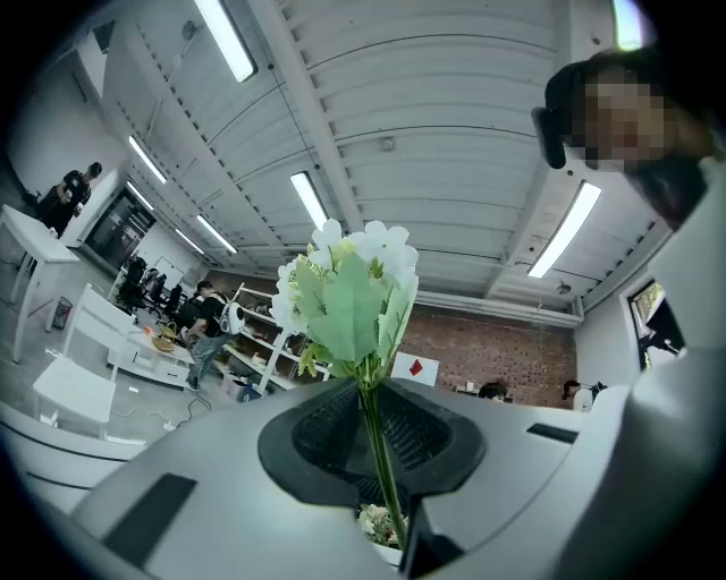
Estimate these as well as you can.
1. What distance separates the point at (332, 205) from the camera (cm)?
209 cm.
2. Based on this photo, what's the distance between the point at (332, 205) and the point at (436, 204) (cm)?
128 cm.
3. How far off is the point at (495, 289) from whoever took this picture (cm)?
217 cm.
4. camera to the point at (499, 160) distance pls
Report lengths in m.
0.99 m.
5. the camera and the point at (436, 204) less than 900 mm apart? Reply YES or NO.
NO.
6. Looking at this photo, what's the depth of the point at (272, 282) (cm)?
414 cm.
